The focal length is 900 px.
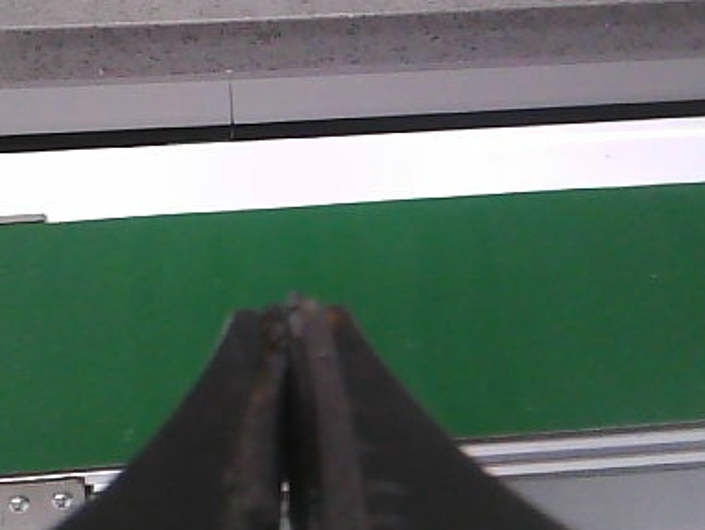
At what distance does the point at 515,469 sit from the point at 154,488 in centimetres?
30.9

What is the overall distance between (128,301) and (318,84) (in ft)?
0.842

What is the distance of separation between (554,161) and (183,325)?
0.317 meters

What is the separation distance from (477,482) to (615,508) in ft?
1.204

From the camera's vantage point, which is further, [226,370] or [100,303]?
[100,303]

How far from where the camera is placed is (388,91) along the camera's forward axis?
2.030 ft

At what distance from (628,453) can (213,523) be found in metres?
0.323

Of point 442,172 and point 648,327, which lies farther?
point 442,172

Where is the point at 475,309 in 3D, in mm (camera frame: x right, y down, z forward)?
(53, 19, 408)

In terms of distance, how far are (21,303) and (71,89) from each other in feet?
0.760

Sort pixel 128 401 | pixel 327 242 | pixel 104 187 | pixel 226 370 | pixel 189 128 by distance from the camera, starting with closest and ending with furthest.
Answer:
pixel 226 370 → pixel 128 401 → pixel 327 242 → pixel 104 187 → pixel 189 128

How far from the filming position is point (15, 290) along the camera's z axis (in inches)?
16.01

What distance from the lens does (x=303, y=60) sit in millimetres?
583

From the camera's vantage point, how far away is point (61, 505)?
1.127 ft

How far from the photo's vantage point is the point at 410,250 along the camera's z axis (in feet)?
1.432

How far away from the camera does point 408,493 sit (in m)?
0.076

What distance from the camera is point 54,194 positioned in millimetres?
571

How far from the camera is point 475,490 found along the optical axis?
7.8 centimetres

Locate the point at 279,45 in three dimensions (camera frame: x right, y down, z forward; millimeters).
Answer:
(-47, -142, 573)

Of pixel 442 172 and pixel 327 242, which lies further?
pixel 442 172

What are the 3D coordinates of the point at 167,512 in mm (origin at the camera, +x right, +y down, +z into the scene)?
(-14, 19, 72)

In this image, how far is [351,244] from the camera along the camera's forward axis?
43.8 centimetres

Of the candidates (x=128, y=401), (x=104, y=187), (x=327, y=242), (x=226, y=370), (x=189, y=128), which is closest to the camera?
(x=226, y=370)
